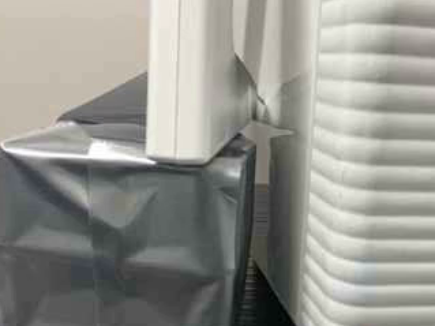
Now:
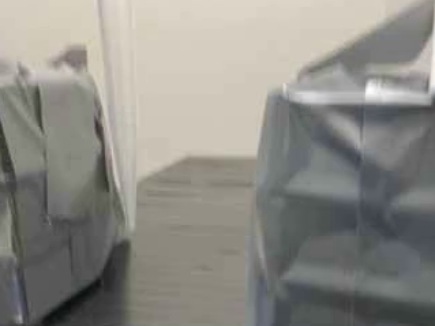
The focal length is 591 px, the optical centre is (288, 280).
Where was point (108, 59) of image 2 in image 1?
out of view
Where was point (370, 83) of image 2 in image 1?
[96, 139]
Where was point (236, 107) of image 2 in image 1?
hidden
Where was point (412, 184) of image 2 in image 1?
[145, 243]
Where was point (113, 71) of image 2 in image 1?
out of view
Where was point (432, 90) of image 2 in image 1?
[149, 153]
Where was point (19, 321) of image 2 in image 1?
out of view
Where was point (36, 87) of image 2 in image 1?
out of view
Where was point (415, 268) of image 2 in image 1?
[158, 324]
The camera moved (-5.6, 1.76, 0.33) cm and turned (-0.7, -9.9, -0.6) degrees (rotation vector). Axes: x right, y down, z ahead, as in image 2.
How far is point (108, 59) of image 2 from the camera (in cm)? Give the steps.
Match in image 1: out of view, so can't triangulate
Depth ≈ 21.6 cm
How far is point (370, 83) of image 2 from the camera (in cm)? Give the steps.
Match in image 1: (96, 139)
Lens distortion: small
Without the rotation = (96, 139) rotated by (0.7, 9.9, 0.6) degrees = (205, 136)
Parallax in x = 205 − 370 = -165 px
Pixels from centre = 205 − 288 = -83 px
Depth = (focal length × move right − pixels from centre × move ahead) / parallax = (591 × (-5.6) − (-83) × 0.33) / (-165) = (-3309.6 − (-27.39)) / (-165) = -3282.21 / (-165) = 19.9 cm
